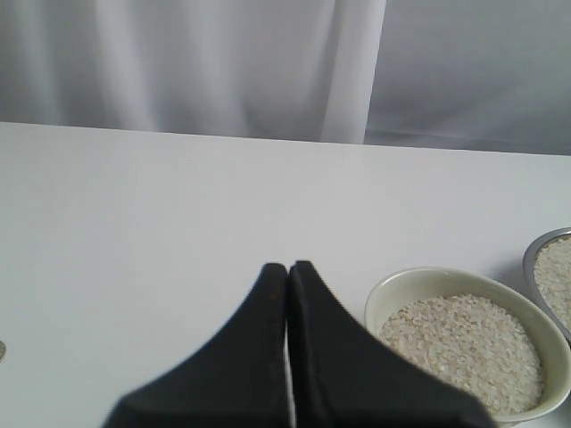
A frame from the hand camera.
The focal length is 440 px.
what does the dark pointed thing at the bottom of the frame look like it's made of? It looks like black plastic or rubber.
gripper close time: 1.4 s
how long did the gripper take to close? The gripper took 1.4 s to close.
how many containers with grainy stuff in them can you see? There are two, one of them cut off by the right edge.
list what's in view white table, two bowls of grainy bits, black gripper, grey backdrop
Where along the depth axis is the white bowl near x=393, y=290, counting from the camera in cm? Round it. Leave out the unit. 34
